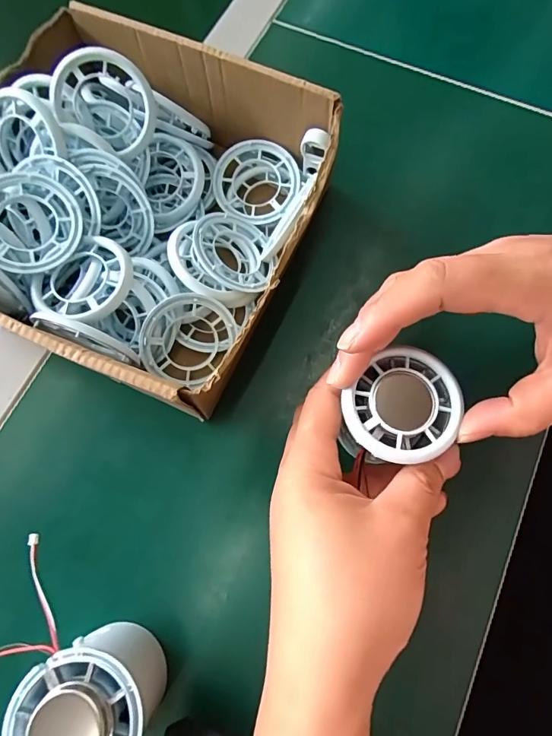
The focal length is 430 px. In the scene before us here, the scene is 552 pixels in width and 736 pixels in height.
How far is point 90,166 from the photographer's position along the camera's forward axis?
0.25 metres

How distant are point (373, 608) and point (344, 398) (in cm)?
8.8

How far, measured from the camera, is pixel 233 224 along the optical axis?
27.8 centimetres

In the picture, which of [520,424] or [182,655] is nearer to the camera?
[520,424]

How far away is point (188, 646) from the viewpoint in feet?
0.77

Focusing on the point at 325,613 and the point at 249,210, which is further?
the point at 249,210

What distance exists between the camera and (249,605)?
0.25 meters

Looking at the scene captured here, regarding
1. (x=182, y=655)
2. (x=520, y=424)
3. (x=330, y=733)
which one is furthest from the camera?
(x=182, y=655)

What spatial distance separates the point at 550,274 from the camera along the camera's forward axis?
162 mm

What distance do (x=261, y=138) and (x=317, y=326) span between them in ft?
0.44

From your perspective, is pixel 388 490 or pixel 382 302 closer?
pixel 382 302

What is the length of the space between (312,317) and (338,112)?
119mm

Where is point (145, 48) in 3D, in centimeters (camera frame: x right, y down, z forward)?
(-8.1, -19.8, 26.5)

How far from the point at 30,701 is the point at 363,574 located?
0.493 ft

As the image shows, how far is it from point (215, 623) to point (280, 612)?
97 millimetres

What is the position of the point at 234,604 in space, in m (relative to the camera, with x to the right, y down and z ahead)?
(-0.024, 0.139, 0.252)

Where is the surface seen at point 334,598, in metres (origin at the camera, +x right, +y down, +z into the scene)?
(0.022, 0.086, 0.160)

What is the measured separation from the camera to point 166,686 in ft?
0.71

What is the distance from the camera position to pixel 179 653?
231 mm

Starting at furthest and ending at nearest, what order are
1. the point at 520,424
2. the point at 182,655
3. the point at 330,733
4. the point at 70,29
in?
1. the point at 70,29
2. the point at 182,655
3. the point at 520,424
4. the point at 330,733

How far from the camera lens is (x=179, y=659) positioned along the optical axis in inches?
9.01

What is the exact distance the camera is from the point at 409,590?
0.553 ft

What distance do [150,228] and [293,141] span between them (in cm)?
10.9
